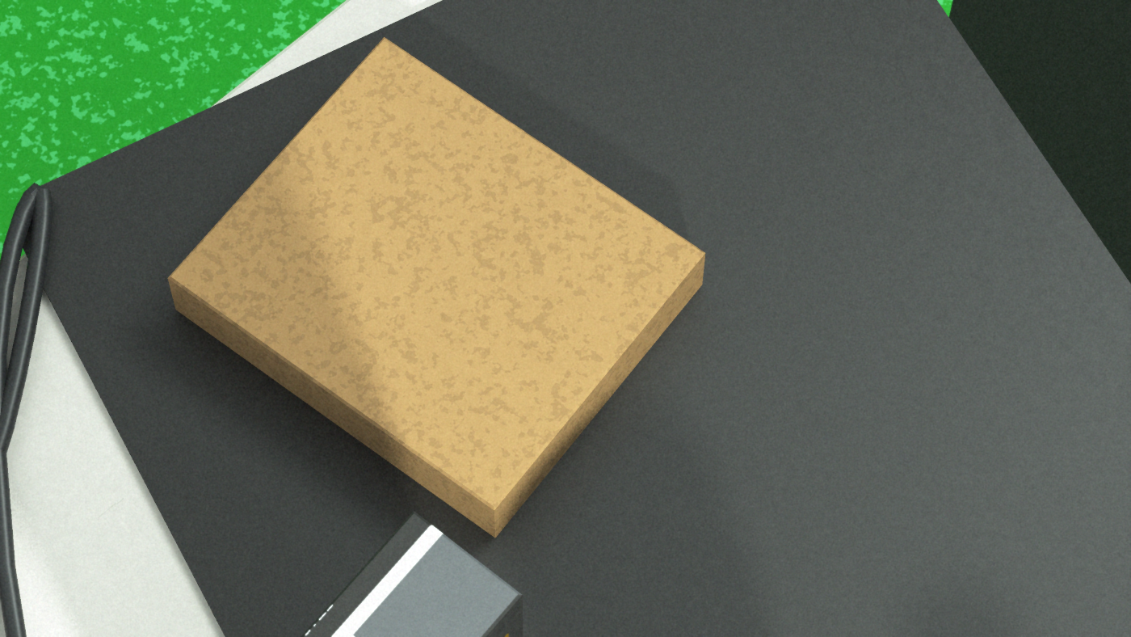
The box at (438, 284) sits 101.9cm from the camera.
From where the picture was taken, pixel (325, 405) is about 101.6cm away.
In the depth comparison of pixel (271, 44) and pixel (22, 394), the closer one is pixel (22, 394).
